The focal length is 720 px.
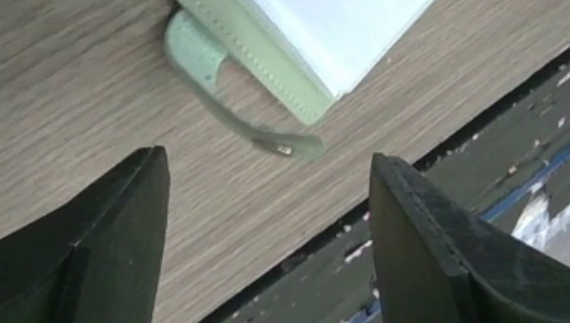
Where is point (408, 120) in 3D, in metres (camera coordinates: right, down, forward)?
(0.045, -0.015, 0.261)

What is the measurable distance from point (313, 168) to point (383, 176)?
0.115m

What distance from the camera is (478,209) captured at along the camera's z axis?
0.335 meters

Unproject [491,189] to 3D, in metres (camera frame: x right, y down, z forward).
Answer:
(0.094, 0.012, 0.333)

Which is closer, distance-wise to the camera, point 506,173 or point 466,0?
point 466,0

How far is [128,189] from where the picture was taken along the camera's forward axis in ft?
0.387

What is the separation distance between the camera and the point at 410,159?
0.905 ft

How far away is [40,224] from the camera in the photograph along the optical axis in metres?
0.103

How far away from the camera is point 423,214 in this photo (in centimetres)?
10.6

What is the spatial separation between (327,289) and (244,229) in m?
0.066

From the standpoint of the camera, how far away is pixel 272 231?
0.813ft

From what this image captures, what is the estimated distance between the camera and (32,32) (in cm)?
15.3

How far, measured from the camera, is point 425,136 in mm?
273

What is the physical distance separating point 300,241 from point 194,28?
10.9 cm

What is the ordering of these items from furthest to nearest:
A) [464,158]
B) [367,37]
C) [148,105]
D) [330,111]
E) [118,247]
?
1. [464,158]
2. [330,111]
3. [367,37]
4. [148,105]
5. [118,247]

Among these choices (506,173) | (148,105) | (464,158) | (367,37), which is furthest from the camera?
(506,173)

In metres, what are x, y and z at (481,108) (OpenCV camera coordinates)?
(0.079, -0.022, 0.288)

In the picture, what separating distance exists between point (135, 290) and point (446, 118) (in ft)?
0.604

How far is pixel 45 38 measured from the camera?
0.513ft

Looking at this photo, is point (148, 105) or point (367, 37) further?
point (367, 37)

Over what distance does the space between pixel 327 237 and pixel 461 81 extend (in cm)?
7.7

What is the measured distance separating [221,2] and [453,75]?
11.9 cm

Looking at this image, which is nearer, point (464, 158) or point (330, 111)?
point (330, 111)
